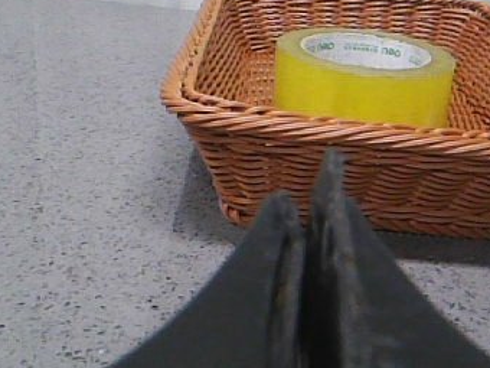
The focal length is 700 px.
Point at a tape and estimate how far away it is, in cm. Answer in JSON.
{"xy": [337, 72], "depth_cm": 38.9}
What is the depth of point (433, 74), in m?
0.402
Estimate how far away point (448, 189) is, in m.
0.325
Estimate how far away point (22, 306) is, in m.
0.268
